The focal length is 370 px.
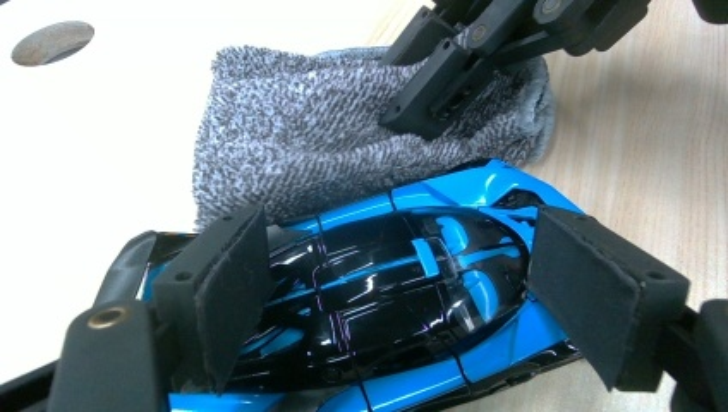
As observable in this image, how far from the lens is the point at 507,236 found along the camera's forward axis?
0.11 meters

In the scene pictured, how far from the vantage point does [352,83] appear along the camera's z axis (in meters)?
0.13

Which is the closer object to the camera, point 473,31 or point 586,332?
point 586,332

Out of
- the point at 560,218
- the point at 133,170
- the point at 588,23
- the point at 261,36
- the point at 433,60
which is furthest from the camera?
the point at 261,36

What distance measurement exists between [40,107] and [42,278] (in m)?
0.11

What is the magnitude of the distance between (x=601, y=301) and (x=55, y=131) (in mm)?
239

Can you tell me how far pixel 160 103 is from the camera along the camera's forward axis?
0.19 meters

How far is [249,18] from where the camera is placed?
23.3cm

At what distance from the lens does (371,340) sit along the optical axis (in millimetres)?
91

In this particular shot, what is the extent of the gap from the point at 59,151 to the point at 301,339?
0.555 feet

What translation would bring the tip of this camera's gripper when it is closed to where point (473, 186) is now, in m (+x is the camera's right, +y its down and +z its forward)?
(0.026, -0.014, 0.009)

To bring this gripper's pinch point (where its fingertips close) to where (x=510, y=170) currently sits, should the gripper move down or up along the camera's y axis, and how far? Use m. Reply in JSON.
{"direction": "up", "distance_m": 0.019}

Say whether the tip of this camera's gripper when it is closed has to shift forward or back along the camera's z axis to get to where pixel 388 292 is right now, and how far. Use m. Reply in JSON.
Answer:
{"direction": "back", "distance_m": 0.020}

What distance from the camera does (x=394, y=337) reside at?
3.59 inches

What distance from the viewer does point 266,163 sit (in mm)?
120

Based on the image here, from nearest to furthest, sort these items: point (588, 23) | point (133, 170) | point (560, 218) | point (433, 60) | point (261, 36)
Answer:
point (560, 218)
point (588, 23)
point (433, 60)
point (133, 170)
point (261, 36)

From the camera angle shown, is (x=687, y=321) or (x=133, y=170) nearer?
(x=687, y=321)

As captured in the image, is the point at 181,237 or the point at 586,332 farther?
the point at 181,237

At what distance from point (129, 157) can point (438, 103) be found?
143mm

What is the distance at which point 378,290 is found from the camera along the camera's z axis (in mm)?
94

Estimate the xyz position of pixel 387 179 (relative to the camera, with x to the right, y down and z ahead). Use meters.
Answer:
(0.008, -0.010, 0.134)

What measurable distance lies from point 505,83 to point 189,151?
0.14 metres

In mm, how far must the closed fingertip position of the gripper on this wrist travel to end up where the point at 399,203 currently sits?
12

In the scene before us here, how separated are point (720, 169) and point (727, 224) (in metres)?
0.03

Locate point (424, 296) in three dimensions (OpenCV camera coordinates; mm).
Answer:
(15, 23, 94)

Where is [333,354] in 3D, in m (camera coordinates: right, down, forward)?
(-0.007, 0.036, 0.090)

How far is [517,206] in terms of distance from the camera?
0.394 feet
